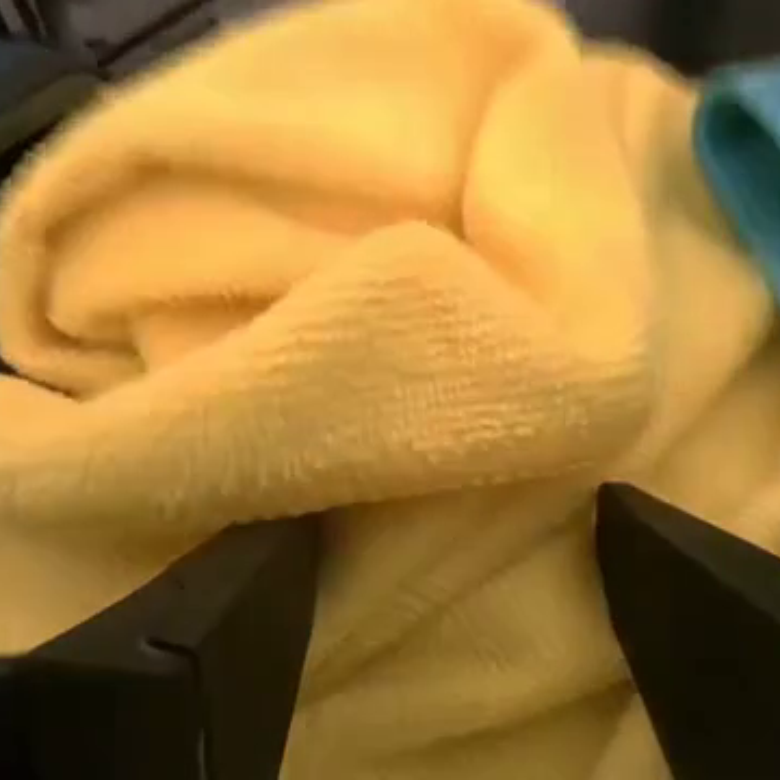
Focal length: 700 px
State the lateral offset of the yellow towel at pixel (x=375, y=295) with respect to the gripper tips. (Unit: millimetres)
13 mm left.
